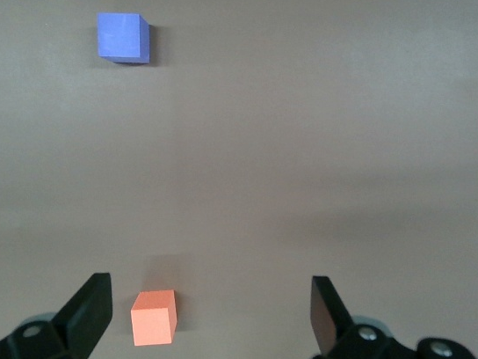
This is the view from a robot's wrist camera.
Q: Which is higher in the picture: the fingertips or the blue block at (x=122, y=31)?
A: In the picture, the blue block at (x=122, y=31) appears higher than the fingertips.
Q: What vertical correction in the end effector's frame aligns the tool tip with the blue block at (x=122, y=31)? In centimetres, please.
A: The gripper should go 20.1 centimetres up.
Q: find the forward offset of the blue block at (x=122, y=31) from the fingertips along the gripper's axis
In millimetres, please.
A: Something like 344 millimetres.
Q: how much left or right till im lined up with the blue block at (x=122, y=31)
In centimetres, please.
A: Around 14.8 centimetres left.
